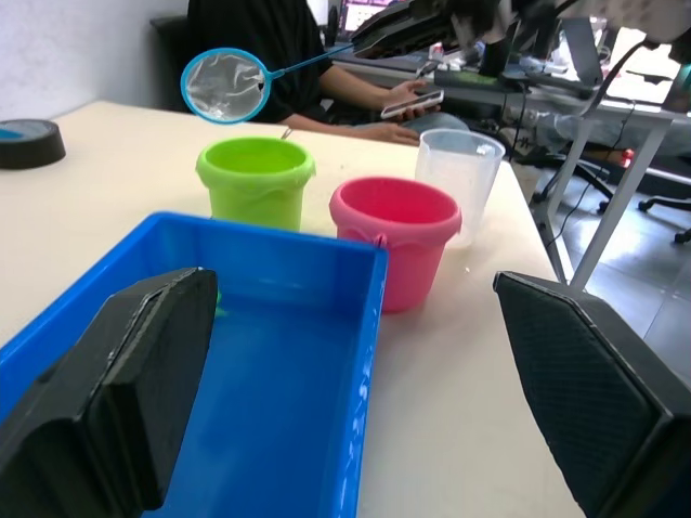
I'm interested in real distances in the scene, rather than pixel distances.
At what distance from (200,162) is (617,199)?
135.5 cm

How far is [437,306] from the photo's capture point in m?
0.387

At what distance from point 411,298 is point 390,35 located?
0.708ft

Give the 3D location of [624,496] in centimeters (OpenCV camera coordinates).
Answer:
(4.0, 3.4, 6.1)

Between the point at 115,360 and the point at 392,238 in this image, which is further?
the point at 392,238

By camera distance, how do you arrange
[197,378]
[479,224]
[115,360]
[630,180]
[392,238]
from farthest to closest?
[630,180]
[479,224]
[392,238]
[197,378]
[115,360]

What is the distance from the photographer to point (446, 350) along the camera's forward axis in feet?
1.112

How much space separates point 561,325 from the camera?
2.88 inches

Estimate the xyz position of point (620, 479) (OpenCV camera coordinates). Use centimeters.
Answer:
(3.9, 3.1, 6.0)

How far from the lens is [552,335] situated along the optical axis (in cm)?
7.6

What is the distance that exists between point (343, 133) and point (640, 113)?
2.624 feet

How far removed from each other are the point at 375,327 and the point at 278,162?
9.81 inches

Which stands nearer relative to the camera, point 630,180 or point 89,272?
point 89,272

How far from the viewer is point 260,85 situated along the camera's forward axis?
0.368 m

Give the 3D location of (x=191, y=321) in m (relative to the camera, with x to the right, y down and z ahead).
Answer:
(-0.029, 0.012, 0.080)

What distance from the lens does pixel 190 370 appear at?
7.9 centimetres

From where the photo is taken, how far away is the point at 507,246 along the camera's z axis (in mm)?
491

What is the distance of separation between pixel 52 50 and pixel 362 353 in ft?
2.739

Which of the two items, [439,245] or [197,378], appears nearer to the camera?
[197,378]

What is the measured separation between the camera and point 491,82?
1215 millimetres

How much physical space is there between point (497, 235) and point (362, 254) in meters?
0.261

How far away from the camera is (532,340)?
0.083 metres

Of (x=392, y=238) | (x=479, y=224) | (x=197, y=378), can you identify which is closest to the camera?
(x=197, y=378)
